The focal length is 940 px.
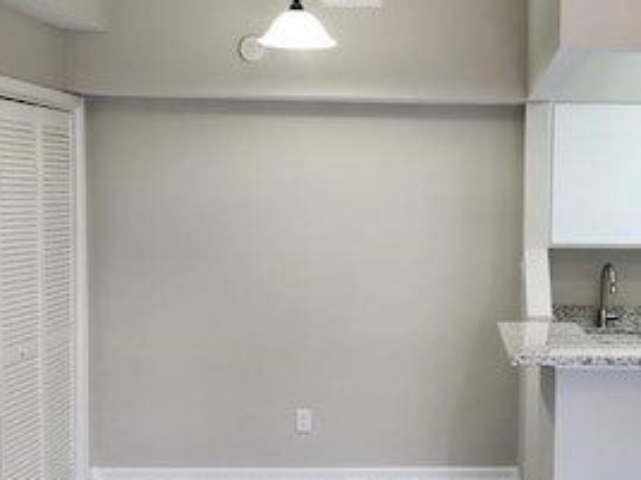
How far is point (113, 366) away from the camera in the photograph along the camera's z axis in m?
5.26

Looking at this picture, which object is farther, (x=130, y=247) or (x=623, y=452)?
(x=130, y=247)

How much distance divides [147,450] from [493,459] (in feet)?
6.15

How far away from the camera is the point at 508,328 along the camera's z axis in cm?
354

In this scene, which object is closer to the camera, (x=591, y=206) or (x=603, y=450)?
(x=603, y=450)

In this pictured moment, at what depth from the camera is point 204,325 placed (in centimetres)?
517

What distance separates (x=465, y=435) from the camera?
4.99 meters

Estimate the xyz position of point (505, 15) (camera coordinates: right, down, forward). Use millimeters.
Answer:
(923, -1115, 4651)

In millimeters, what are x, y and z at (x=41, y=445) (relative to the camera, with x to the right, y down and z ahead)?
(-1309, 998, 4768)

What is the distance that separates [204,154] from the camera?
5.15 metres

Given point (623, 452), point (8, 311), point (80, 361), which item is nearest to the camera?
point (623, 452)

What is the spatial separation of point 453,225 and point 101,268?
187 cm

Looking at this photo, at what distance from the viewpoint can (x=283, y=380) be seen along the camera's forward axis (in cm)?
512

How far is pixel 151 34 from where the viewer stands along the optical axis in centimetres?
492

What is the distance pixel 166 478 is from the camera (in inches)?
206

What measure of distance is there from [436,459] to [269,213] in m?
1.60

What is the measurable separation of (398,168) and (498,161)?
53cm

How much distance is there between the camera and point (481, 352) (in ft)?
16.3

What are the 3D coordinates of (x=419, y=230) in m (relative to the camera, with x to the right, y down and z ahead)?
(0.53, -0.05, 4.98)

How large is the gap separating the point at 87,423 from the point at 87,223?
1064 millimetres

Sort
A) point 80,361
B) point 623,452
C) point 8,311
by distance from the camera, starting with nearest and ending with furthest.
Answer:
point 623,452
point 8,311
point 80,361

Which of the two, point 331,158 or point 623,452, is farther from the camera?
point 331,158

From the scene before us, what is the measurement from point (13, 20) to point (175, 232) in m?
1.31
